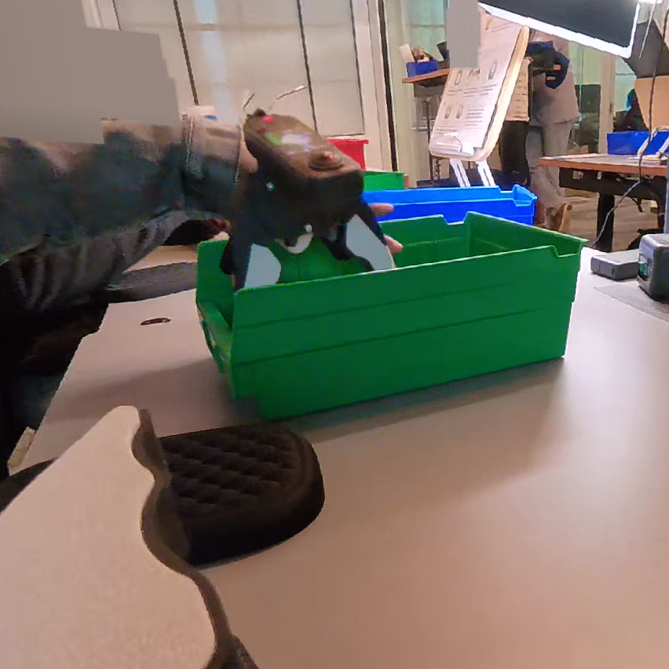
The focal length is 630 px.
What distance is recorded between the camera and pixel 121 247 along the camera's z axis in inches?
40.97

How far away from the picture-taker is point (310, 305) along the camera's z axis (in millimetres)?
454

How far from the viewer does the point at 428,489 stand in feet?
1.195

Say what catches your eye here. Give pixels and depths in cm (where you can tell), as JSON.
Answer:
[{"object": "blue bin", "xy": [444, 200]}, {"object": "grey table", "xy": [535, 530], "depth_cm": 30.7}, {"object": "green bin", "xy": [404, 334], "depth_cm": 48.1}]

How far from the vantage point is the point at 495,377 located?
0.512 m

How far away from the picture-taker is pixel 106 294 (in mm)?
1027

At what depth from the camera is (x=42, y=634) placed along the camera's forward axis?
7.7 centimetres

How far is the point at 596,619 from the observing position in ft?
0.790
